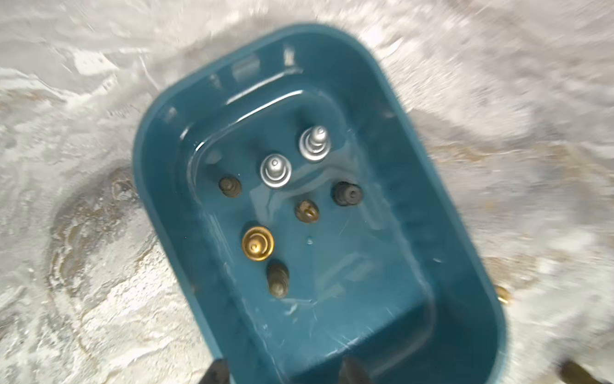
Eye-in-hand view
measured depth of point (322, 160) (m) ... 0.25
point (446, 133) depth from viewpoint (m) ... 0.26
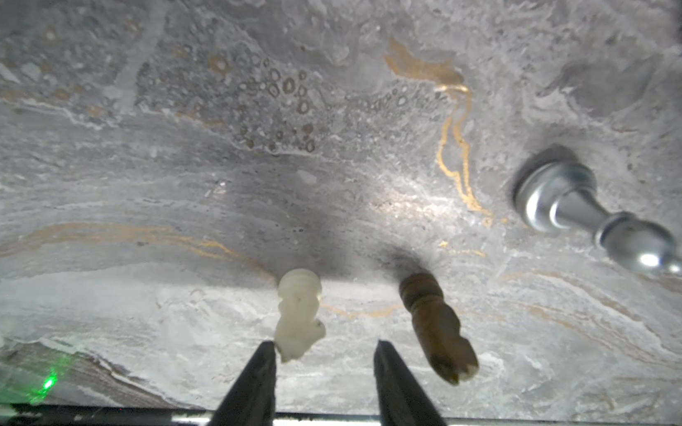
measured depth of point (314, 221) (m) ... 0.10
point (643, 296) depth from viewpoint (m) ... 0.14
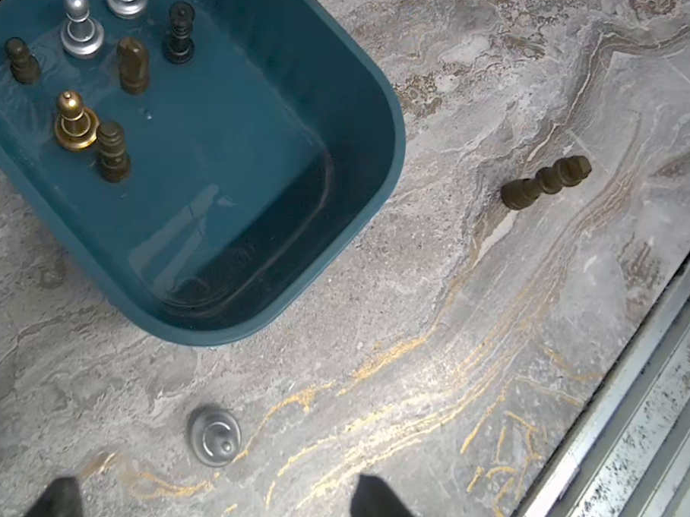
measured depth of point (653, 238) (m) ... 0.38
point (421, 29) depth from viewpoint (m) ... 0.35
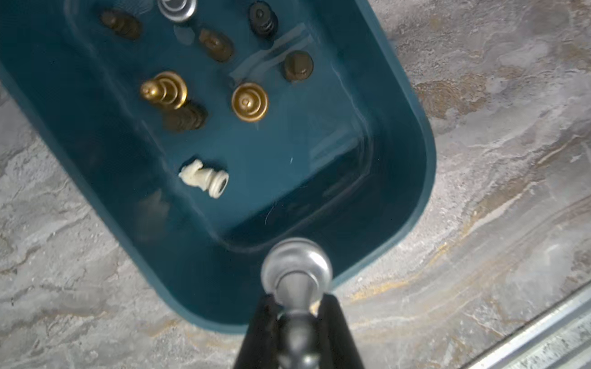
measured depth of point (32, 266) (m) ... 0.23
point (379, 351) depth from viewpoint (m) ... 0.26
